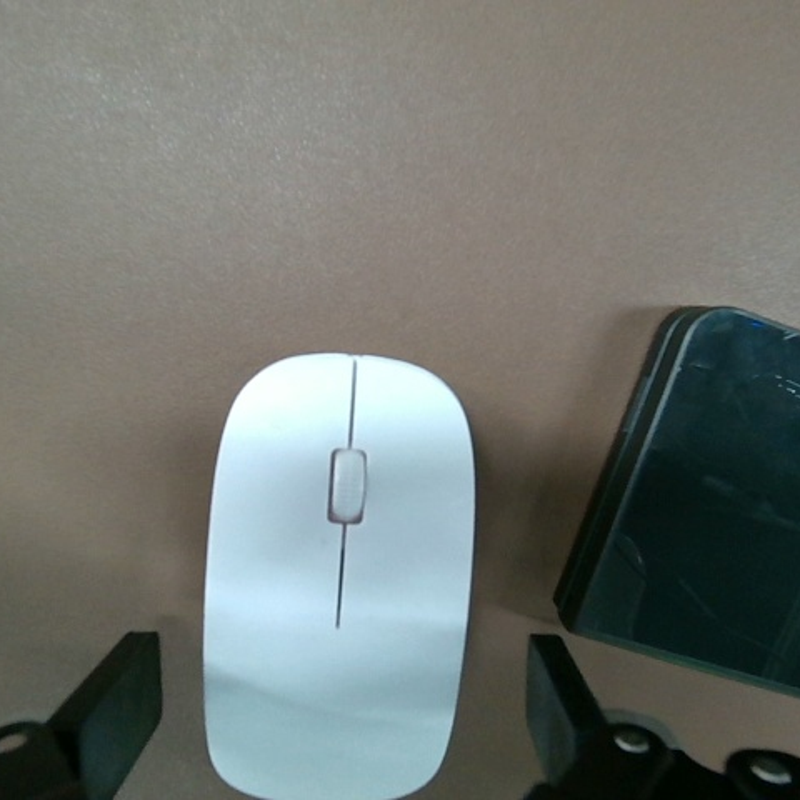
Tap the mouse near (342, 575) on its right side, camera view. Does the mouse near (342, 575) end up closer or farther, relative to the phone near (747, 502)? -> Farther
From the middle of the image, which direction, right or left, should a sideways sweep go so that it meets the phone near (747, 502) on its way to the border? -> Right
